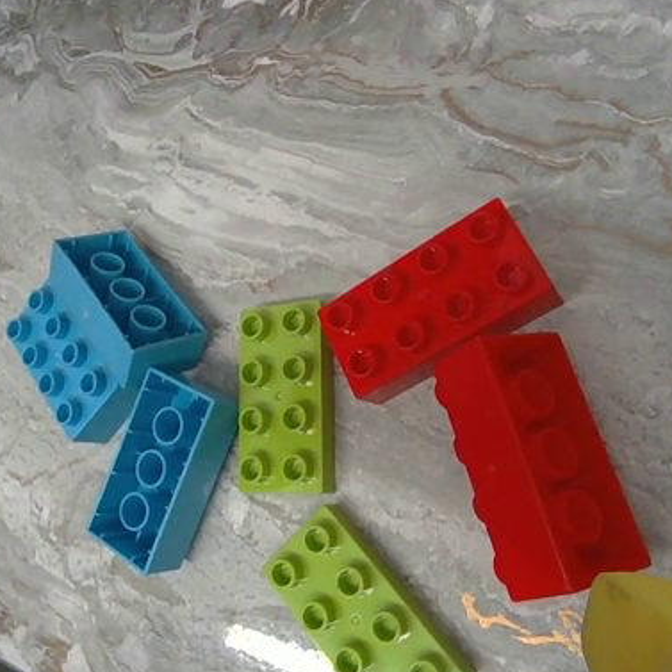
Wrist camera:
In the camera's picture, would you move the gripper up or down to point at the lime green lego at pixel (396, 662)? down
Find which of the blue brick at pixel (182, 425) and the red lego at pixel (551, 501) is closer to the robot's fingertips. red lego
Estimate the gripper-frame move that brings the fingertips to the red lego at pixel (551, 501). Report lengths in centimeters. right 7, then down 3, then forward 6
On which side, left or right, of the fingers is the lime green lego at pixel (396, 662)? right
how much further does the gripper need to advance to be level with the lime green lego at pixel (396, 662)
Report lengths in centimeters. 7
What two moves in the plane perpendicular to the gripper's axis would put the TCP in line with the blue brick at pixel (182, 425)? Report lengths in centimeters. left 3, then down 5
